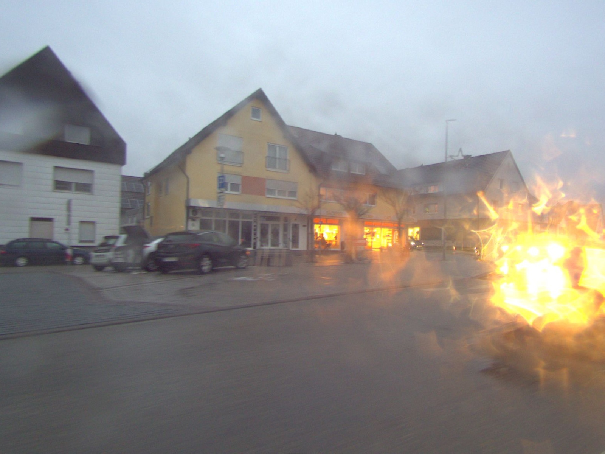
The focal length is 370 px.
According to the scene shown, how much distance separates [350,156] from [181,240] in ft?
85.1

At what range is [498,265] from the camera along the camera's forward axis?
16.5 m

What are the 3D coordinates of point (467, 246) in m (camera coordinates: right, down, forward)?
(20.05, 2.27, 45.57)

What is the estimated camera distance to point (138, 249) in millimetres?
12413

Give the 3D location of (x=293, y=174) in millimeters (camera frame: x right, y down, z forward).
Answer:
(-811, -4272, 31413)

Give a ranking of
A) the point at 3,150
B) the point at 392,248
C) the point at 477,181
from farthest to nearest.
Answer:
1. the point at 477,181
2. the point at 3,150
3. the point at 392,248

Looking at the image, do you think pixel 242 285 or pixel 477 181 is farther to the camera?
pixel 477 181

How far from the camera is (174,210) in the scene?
28.0 metres

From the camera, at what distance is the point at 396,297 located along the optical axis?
8217 millimetres

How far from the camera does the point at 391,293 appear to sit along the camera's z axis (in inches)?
345

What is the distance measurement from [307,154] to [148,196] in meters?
15.2

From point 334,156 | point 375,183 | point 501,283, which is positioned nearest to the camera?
point 501,283

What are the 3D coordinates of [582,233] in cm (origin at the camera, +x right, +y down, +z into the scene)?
(5545, 133, 7451)

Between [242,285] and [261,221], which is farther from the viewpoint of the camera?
[261,221]

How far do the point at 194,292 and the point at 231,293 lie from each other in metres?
0.78

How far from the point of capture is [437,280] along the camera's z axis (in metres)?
11.3

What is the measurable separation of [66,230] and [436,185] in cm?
4375

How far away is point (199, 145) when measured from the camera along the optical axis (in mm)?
26902

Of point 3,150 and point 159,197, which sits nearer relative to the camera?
point 3,150

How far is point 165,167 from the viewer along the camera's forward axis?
101 feet

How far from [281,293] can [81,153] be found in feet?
70.7

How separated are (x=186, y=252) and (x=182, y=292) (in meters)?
3.94

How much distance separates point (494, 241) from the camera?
30370 mm
